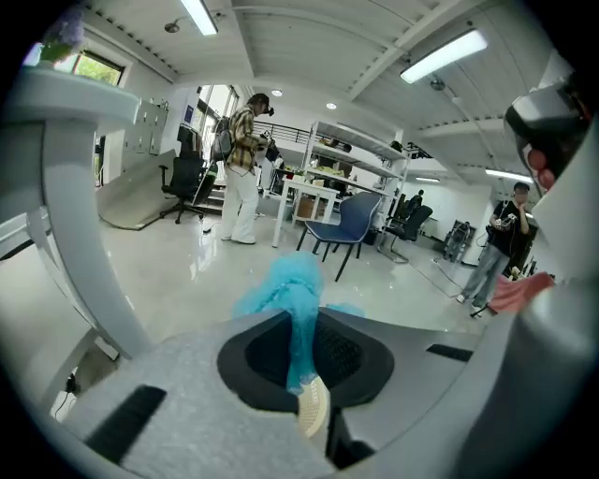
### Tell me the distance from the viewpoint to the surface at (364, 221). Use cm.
Approximately 108 centimetres.

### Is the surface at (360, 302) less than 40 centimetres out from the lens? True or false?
False.

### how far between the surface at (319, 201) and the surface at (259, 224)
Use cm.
Best guess: 113 centimetres.

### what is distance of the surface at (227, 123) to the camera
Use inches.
That's 39 inches.

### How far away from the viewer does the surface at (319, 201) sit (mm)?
It's 2497 millimetres away.

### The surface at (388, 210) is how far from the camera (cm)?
278 centimetres or so.

